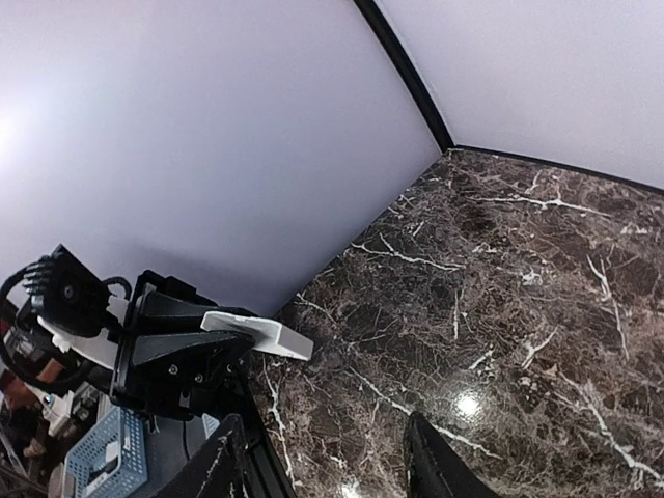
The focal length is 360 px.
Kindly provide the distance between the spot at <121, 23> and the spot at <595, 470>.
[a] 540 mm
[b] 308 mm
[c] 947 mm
c
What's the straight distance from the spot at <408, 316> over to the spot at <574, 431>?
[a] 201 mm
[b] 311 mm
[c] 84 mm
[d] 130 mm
b
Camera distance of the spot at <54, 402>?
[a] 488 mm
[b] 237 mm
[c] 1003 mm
c
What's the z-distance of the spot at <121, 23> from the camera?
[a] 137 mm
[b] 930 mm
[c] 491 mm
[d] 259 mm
c
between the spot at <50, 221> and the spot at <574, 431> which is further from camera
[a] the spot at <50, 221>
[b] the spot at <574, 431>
a
